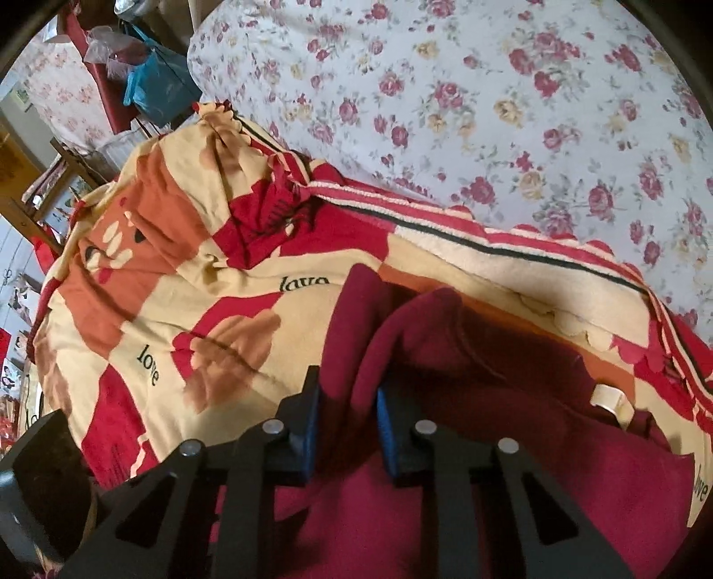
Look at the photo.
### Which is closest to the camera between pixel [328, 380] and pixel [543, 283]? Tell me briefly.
It looks like pixel [328, 380] is nearer.

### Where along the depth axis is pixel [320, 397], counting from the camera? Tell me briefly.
I'd estimate 9.7 cm.

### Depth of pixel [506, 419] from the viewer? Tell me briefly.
11.1 cm from the camera.

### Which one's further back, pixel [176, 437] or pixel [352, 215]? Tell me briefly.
pixel [352, 215]

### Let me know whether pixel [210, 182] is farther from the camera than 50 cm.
no

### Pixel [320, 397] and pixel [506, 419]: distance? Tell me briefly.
Around 9.4 cm, point to point.

